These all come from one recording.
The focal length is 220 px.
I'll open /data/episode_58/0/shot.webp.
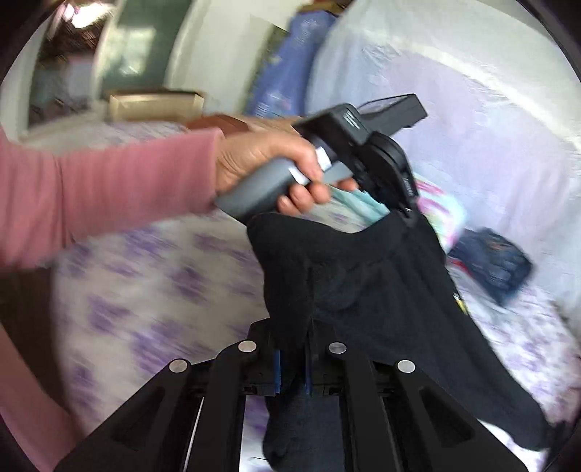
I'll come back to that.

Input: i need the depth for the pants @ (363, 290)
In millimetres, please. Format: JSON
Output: {"result_mm": 180}
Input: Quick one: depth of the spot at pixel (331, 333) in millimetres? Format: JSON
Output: {"result_mm": 86}
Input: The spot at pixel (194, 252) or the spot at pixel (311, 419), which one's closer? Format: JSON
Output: {"result": "spot at pixel (311, 419)"}
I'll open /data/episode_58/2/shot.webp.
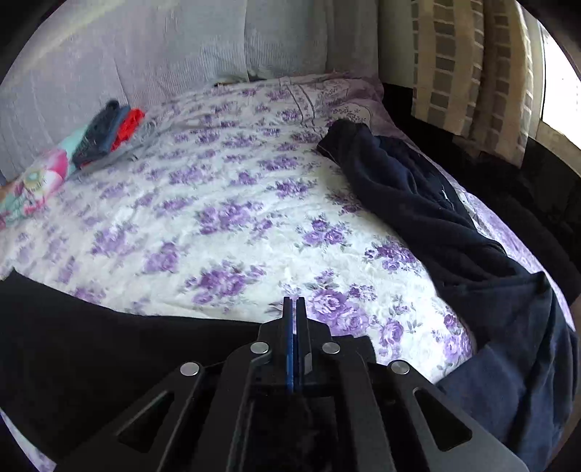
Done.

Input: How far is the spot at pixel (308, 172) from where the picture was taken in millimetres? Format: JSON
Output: {"result_mm": 321}
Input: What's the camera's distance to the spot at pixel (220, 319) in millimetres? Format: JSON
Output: {"result_mm": 146}
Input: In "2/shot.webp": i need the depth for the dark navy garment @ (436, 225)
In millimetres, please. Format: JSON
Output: {"result_mm": 176}
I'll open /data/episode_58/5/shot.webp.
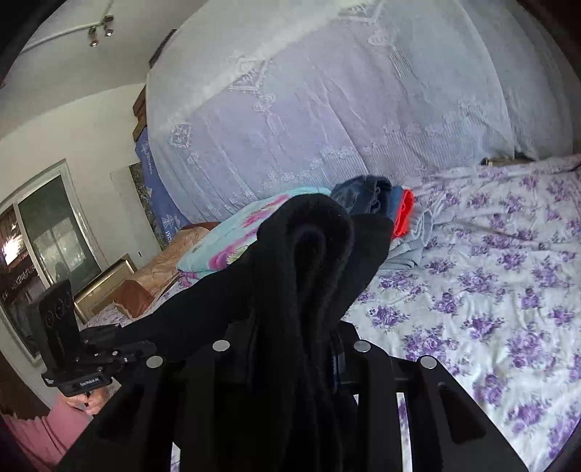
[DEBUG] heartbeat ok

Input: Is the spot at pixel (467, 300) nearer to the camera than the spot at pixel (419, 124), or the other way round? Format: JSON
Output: {"result": "spot at pixel (467, 300)"}
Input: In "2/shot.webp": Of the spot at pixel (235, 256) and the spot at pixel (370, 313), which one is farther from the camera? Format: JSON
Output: {"result": "spot at pixel (235, 256)"}
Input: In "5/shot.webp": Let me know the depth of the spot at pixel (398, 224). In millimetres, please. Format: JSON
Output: {"result_mm": 391}
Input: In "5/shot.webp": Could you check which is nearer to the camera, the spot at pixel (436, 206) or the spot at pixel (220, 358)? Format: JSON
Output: {"result": "spot at pixel (220, 358)"}
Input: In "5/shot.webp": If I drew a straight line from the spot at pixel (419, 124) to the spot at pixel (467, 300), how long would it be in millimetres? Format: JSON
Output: {"result_mm": 419}
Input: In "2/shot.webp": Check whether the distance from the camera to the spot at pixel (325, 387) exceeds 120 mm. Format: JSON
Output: {"result": false}
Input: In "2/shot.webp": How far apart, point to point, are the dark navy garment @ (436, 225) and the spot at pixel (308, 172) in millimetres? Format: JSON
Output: {"result_mm": 204}
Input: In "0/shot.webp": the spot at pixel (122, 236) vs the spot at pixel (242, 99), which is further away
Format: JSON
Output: {"result": "spot at pixel (242, 99)"}
